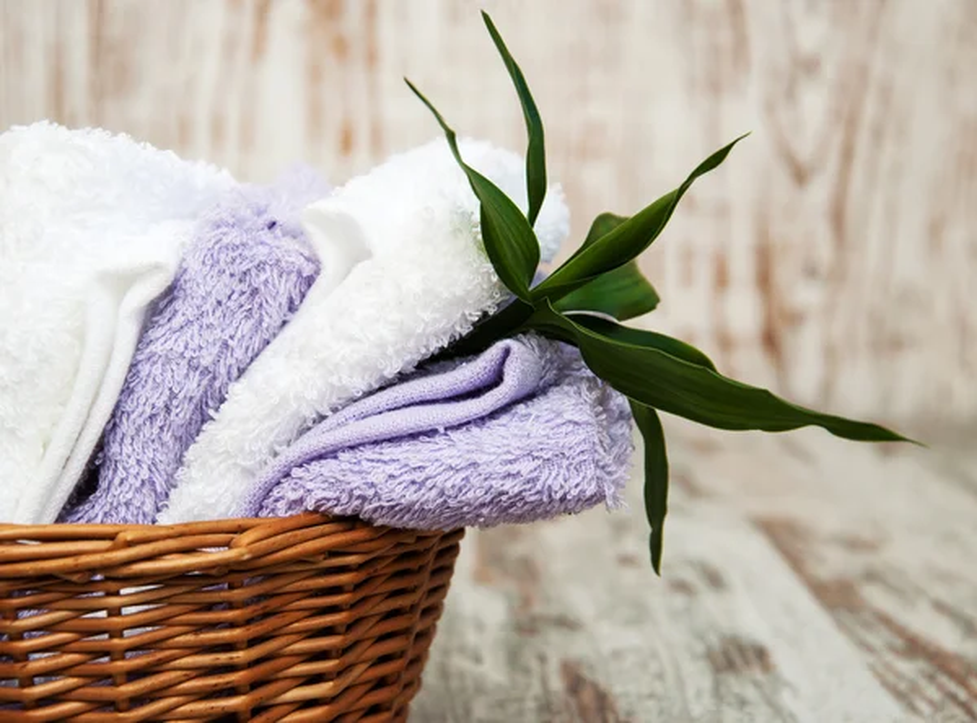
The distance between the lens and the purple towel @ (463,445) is 69.0cm.
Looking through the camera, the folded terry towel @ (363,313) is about 71.1cm away.
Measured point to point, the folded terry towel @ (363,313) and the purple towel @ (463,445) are 6.6cm apart.
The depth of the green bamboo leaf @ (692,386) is 70.1cm.
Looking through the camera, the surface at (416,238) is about 72.7cm away.
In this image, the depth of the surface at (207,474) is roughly 71.0cm.
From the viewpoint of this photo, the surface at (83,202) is 74.8cm away.
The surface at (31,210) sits 74.2cm from the camera.
